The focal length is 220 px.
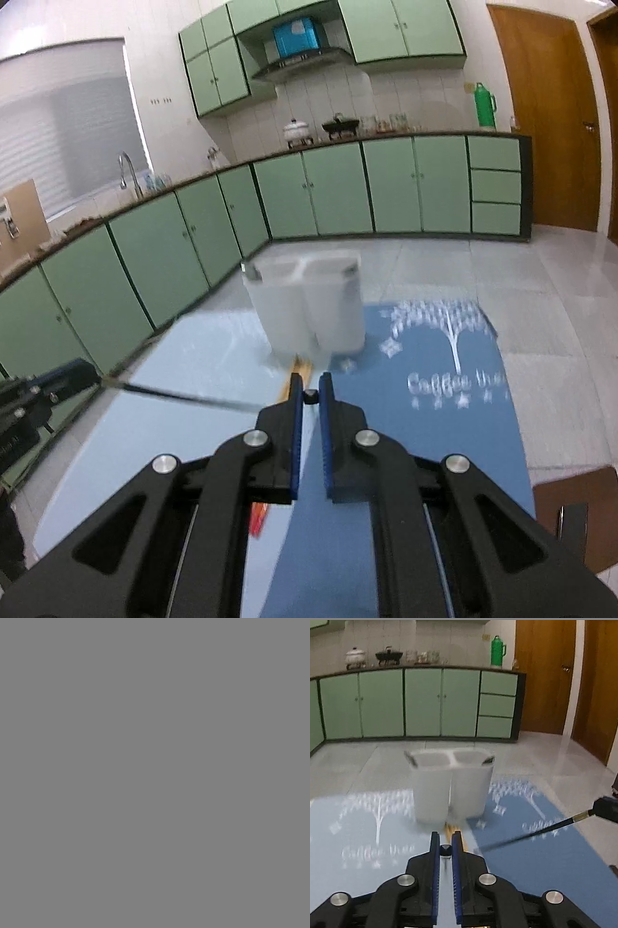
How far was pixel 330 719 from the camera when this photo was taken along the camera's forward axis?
1947mm

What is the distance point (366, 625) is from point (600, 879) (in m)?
2.906

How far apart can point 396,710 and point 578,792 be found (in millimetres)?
1819

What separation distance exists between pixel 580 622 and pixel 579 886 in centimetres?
318.8

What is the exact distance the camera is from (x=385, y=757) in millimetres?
1809

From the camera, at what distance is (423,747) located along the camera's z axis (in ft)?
6.742

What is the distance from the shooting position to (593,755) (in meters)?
2.340

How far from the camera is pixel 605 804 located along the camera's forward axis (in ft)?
0.549

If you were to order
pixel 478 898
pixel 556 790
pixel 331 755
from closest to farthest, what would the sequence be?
pixel 478 898
pixel 556 790
pixel 331 755

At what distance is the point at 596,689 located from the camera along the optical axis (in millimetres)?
2301

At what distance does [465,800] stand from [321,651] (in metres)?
2.858

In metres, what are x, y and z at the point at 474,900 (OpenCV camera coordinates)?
(0.005, 0.043, 0.065)

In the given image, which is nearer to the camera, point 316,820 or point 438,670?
point 316,820

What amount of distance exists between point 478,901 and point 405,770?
164.4 cm

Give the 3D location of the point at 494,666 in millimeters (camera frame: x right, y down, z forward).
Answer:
(321, -1076, 1957)

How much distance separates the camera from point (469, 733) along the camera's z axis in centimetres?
222.7

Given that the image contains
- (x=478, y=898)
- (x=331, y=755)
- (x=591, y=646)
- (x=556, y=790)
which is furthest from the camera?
(x=591, y=646)

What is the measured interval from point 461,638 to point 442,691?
0.849 m

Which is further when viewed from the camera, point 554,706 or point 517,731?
point 554,706

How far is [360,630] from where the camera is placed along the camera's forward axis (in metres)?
1.952

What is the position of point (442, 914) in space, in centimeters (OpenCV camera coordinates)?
(-2.5, 19.1, 24.8)

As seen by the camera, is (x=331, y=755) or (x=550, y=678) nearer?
(x=331, y=755)

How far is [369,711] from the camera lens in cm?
197.6
